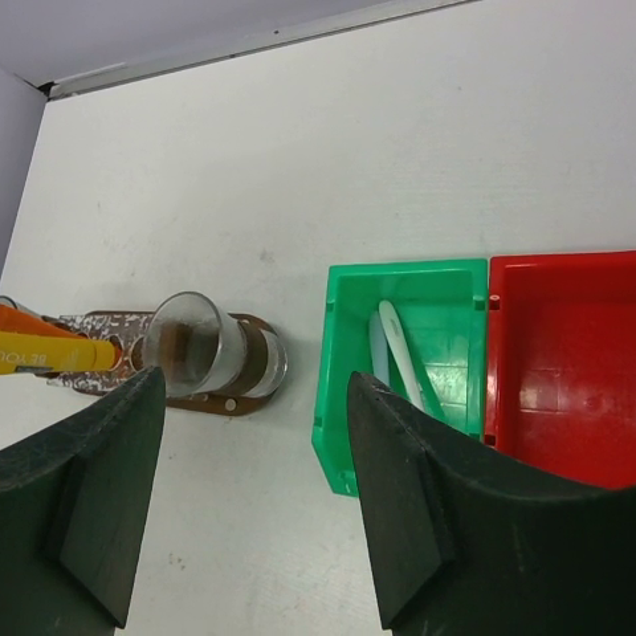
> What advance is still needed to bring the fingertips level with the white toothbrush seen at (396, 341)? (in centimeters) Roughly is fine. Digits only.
18
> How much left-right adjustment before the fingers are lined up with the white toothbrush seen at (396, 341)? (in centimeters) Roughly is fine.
right 11
